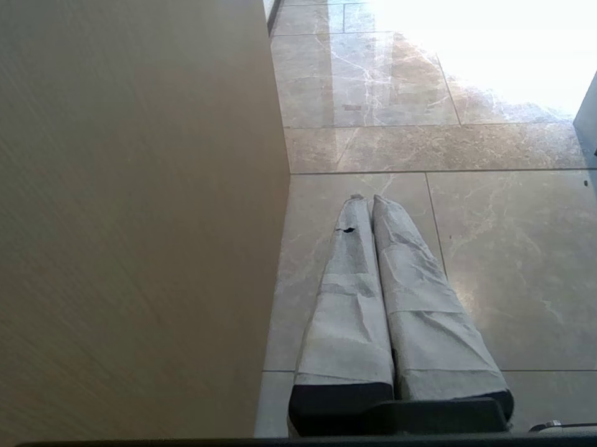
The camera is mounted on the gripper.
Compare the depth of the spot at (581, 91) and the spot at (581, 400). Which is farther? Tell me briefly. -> The spot at (581, 91).
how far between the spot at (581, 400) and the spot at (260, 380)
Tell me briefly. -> Estimated: 60.0cm.
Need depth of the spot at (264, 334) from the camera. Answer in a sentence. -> Its depth is about 82.8cm.
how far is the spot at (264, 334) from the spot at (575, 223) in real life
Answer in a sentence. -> The distance is about 82.9cm.
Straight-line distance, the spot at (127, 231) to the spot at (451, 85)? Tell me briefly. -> About 146.7cm, straight-line.
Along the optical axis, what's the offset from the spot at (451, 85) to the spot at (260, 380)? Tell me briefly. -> Roughly -72.8cm.
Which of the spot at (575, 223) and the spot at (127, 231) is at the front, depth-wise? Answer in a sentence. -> The spot at (127, 231) is in front.
